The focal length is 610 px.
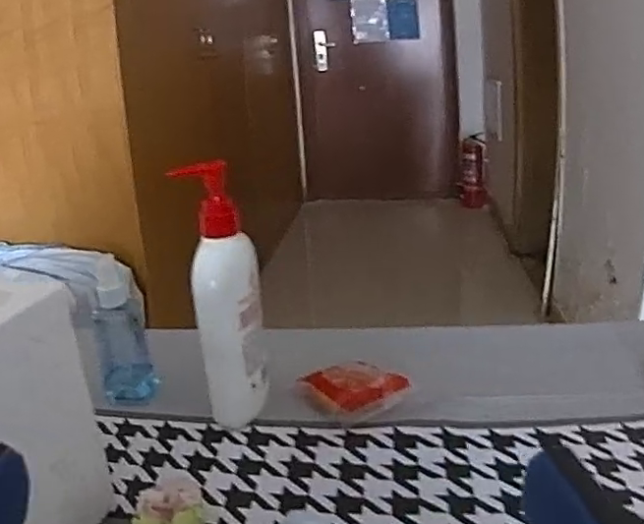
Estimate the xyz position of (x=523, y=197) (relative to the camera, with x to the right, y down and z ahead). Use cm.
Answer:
(96.5, -31.0, 276.4)

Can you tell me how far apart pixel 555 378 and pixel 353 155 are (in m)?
3.511

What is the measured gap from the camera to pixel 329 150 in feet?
12.831

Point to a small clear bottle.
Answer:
(116,345)

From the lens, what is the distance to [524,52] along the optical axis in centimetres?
252.7

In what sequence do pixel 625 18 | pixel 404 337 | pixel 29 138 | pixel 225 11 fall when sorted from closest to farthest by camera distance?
pixel 404 337 < pixel 625 18 < pixel 29 138 < pixel 225 11

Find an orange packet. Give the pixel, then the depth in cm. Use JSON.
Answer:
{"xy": [353, 382], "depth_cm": 45.9}

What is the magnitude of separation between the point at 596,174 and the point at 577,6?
0.534 m

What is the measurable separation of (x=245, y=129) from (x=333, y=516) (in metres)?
2.369

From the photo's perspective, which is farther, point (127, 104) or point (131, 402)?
point (127, 104)

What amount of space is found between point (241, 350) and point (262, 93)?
2653 millimetres

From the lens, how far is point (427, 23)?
356.3 centimetres

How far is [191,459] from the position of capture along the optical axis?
1.359ft

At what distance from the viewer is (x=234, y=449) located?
1.396 ft

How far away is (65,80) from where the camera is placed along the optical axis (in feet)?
4.611

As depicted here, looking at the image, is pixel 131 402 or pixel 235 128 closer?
pixel 131 402

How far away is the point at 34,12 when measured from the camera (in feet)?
4.413

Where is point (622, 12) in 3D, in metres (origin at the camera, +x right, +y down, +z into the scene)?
(0.770, -0.629, 1.297)

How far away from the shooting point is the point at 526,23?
247.4 centimetres
